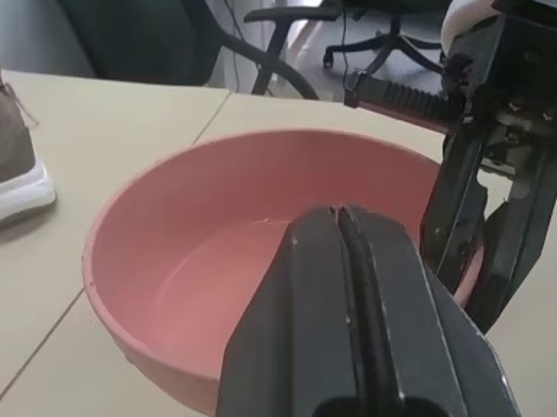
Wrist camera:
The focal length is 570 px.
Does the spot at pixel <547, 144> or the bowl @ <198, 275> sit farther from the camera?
the bowl @ <198, 275>

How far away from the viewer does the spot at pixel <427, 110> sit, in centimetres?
roughly 19.8 cm

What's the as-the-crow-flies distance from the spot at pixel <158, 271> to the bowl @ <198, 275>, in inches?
roughly 0.7 in

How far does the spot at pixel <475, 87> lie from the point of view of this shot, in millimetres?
roughly 165 mm

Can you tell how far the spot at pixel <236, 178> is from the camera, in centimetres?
roughly 25.2 cm

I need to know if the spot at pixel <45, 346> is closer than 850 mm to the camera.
yes

